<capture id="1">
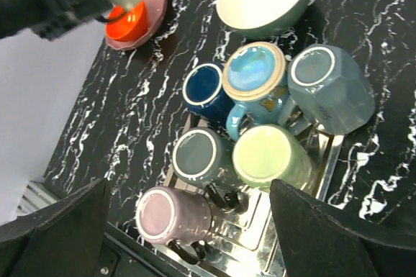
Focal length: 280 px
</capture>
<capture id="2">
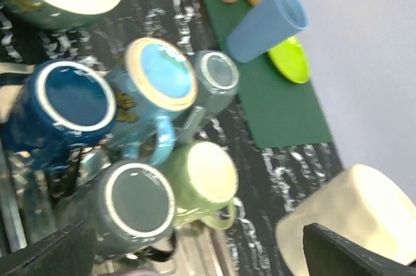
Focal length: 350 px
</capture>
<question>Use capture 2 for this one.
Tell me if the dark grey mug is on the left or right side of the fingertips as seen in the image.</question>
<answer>left</answer>
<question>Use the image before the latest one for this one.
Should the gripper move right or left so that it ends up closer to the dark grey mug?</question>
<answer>right</answer>
